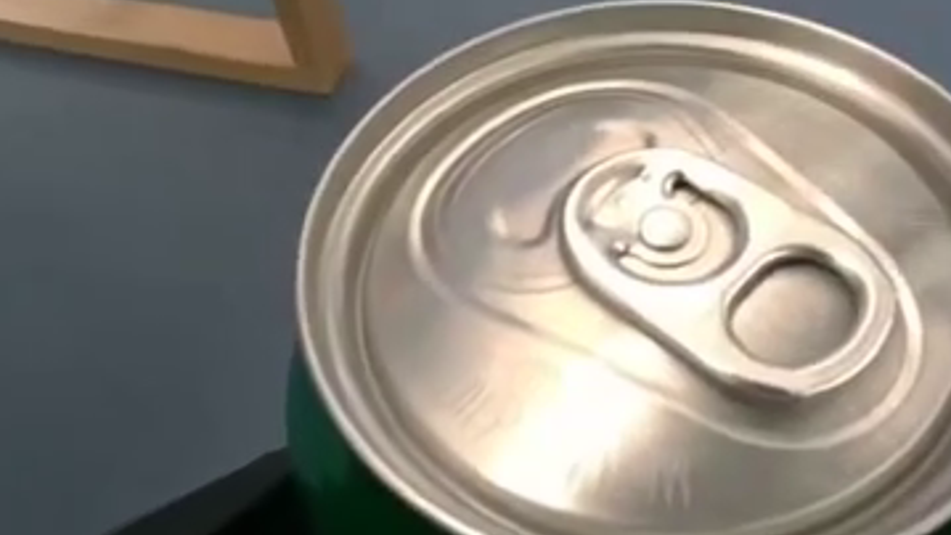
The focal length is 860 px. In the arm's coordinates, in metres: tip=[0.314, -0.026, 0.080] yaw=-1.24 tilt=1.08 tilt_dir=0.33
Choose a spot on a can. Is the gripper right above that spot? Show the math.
Can: pixel (682, 263)
Where the gripper would land: (607, 490)
Gap right in the picture ≈ 0.004 m
Gap up in the picture ≈ 0.000 m
Picture right, in the arm's axes = (cos(yaw), sin(yaw)) = (cos(-1.24), sin(-1.24)) = (0.325, -0.946)
Picture up, in the arm's axes = (-sin(yaw), cos(yaw)) = (0.946, 0.325)
Move = gap right × picture right + gap up × picture up = 0.004 × (0.325, -0.946) + 0.000 × (0.946, 0.325) = (0.001, -0.004) m
New position = tip + move = (0.314, -0.026) + (0.001, -0.004) = (0.315, -0.030) m
Length of the move = √(0.001² + (-0.004)²) = 0.004 m
Lined up (within 0.02 m)? 0.004 < 0.02, so yes
